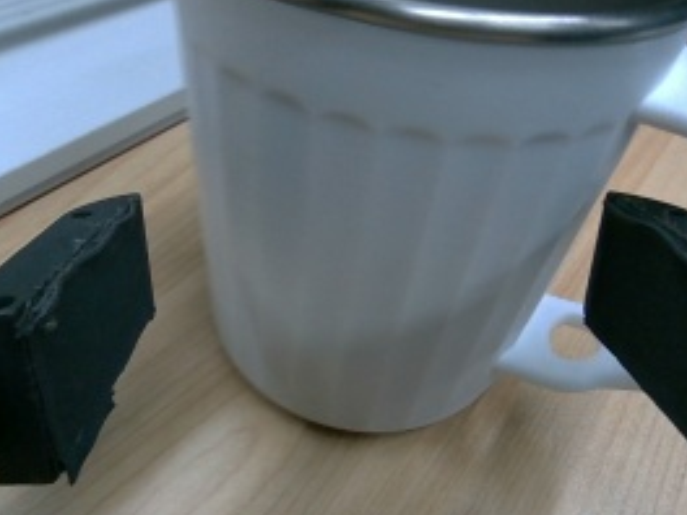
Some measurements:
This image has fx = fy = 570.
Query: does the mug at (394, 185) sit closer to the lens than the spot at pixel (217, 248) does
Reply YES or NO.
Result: YES
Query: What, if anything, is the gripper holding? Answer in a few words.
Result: Nothing; its jaws are open.
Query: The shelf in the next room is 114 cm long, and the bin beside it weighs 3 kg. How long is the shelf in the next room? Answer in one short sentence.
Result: The shelf is 114 cm long.
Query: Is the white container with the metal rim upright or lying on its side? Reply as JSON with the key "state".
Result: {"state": "upright"}
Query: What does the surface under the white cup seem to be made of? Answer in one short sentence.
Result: It seems to be made of light-coloured wood.
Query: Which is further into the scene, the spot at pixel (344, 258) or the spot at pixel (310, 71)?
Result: The spot at pixel (344, 258) is further.
